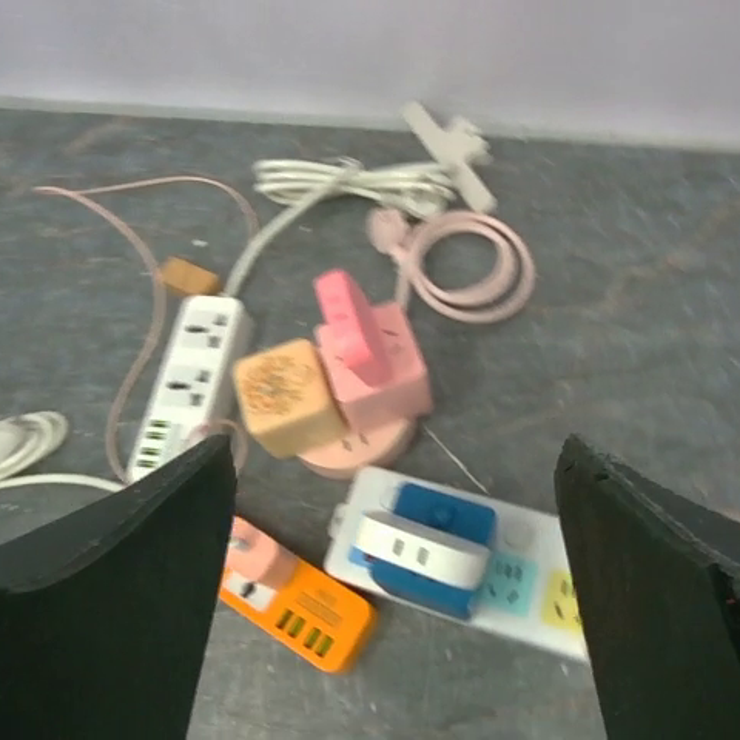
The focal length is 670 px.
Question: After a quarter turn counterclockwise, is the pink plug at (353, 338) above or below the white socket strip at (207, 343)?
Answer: Above

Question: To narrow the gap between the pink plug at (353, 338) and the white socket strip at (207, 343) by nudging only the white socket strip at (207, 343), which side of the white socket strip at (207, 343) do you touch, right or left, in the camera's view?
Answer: Left

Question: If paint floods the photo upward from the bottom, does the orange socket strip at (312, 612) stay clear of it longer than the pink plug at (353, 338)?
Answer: No

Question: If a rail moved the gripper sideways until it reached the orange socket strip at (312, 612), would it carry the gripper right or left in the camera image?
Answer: Left

